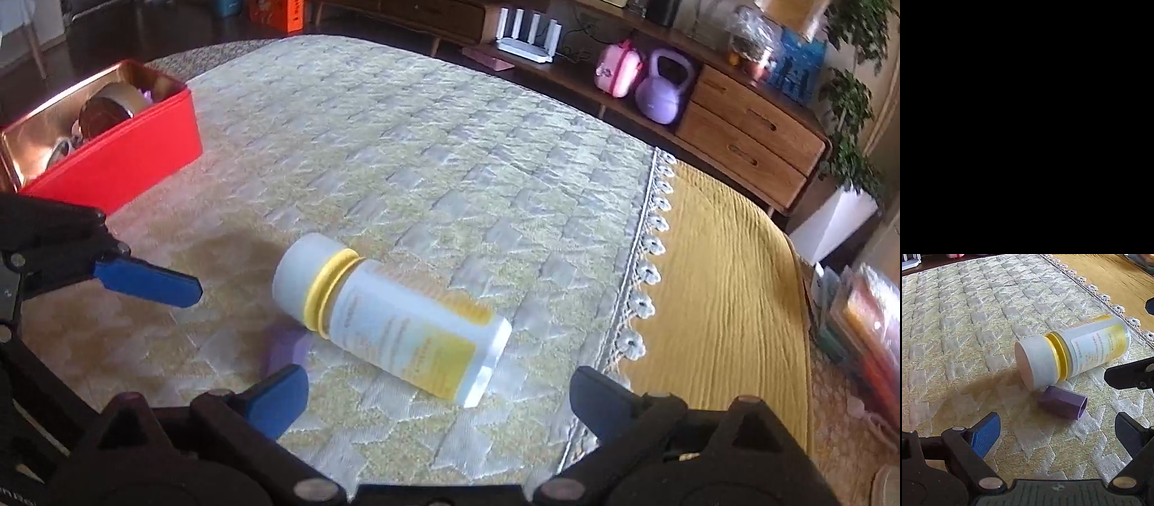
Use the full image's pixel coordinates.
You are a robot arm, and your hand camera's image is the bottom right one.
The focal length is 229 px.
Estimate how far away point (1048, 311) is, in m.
0.304
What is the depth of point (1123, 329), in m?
0.213
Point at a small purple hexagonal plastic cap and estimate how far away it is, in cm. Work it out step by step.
Location: (1063, 402)
Opposite edges: (1057, 416), (1065, 389)
Apparent size = √((1065 - 1057)² + (416 - 389)²) = 28 px
Real size ≈ 2.3 cm
Distance from the camera = focal length · real size / apparent size = 229 · 2.3 / 28 = 18.8 cm
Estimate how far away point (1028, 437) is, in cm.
17.1
